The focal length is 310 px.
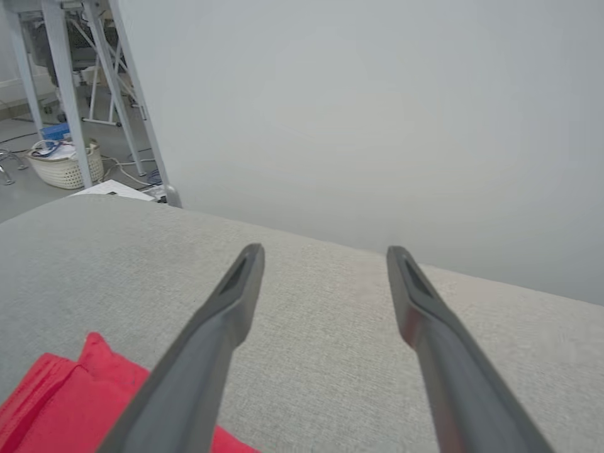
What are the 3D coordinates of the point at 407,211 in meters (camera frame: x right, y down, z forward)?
(0.207, -0.029, 0.600)

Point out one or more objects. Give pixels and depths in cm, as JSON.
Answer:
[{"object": "woven basket", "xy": [65, 164], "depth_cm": 138.5}, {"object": "garment", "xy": [65, 403], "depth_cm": 23.3}]

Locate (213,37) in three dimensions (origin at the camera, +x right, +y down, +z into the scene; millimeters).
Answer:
(-168, -358, 584)

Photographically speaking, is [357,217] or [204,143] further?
[204,143]

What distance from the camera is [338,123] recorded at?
567mm

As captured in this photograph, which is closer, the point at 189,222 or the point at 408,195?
the point at 189,222

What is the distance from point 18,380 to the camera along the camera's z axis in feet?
0.941

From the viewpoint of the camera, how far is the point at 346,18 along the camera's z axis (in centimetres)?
46.9

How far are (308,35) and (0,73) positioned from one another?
290.9cm

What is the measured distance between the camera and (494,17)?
38.9 cm

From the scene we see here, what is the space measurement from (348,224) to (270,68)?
347mm

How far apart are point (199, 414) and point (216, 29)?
0.667 meters

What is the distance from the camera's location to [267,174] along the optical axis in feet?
2.321

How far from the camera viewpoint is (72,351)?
12.16 inches

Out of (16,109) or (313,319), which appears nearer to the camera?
(313,319)

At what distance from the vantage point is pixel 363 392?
0.266m

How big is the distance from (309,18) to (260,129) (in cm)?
23.1

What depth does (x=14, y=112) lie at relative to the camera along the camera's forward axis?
2.366 m
